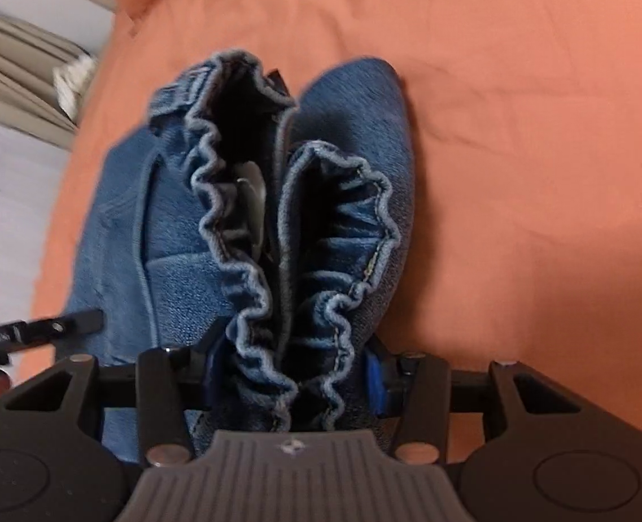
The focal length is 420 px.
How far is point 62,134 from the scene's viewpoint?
1.33 m

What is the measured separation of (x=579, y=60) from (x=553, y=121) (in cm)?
3.5

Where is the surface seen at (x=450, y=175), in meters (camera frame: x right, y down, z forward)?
(0.058, -0.038, 0.180)

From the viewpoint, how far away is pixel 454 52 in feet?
0.65

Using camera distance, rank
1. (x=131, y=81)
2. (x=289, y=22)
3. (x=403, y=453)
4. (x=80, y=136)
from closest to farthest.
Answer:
(x=403, y=453)
(x=289, y=22)
(x=131, y=81)
(x=80, y=136)

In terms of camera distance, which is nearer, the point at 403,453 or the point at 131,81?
the point at 403,453

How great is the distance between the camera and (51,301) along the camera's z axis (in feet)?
2.07

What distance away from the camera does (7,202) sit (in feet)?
4.14

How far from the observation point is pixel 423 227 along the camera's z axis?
0.18 metres

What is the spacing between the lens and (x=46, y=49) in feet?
4.25

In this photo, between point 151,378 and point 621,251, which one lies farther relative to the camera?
point 621,251

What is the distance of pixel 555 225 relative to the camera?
0.15 m

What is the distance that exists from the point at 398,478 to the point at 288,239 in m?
0.08

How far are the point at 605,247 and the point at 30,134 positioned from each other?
173.2 cm

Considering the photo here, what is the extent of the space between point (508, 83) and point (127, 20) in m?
0.98

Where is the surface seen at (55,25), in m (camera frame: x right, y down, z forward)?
(-1.084, -0.949, 1.261)

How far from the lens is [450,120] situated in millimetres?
185

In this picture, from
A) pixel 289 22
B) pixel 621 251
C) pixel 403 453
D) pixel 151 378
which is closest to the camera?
pixel 403 453

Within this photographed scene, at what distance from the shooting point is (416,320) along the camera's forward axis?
175 mm

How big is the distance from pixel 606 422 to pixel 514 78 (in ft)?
0.54

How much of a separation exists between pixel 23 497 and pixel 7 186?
1.71 metres

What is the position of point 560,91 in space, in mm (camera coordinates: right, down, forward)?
(108, -73, 154)

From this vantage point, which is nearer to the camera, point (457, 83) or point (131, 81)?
point (457, 83)
